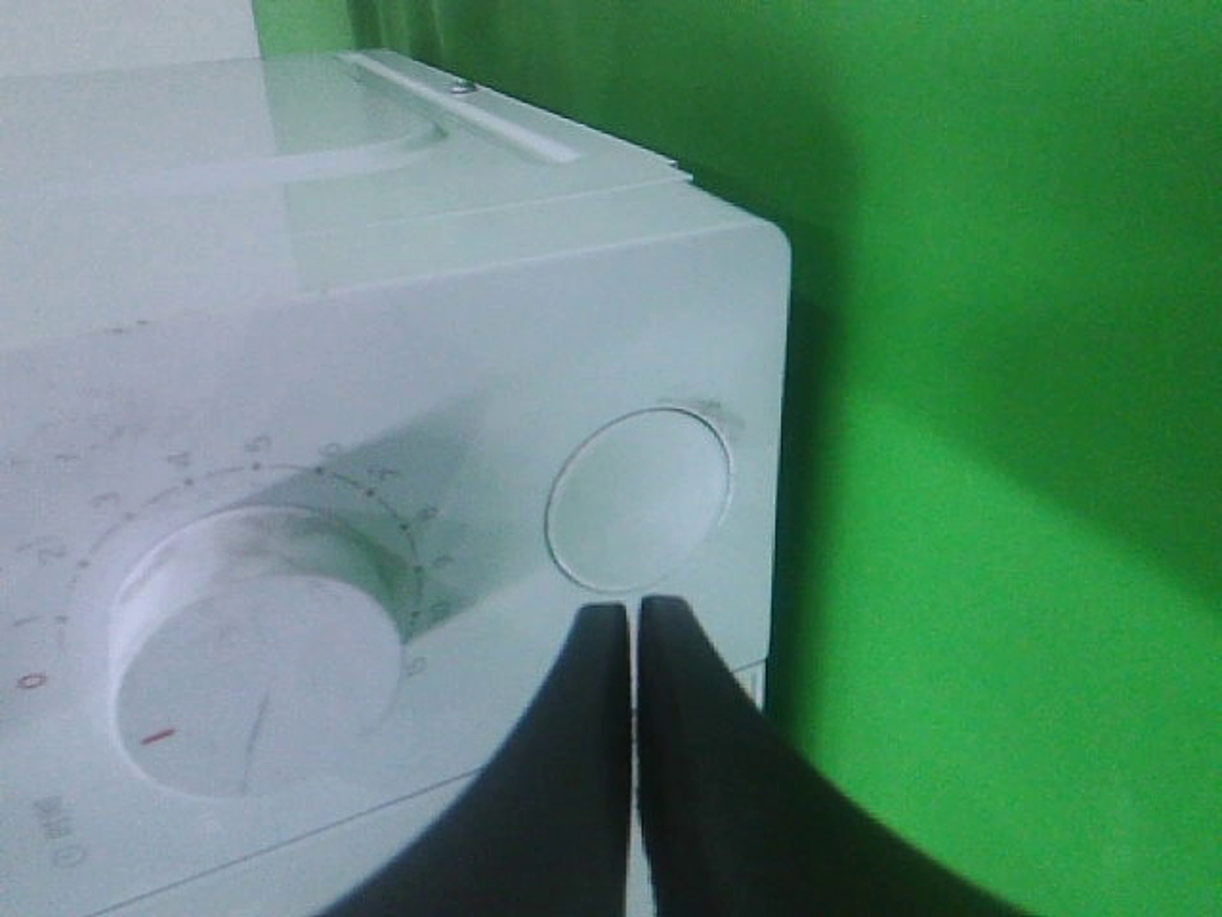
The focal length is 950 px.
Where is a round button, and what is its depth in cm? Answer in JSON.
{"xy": [642, 488], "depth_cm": 15.7}
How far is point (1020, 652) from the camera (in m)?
0.14
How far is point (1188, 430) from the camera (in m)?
0.11
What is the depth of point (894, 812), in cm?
18.3
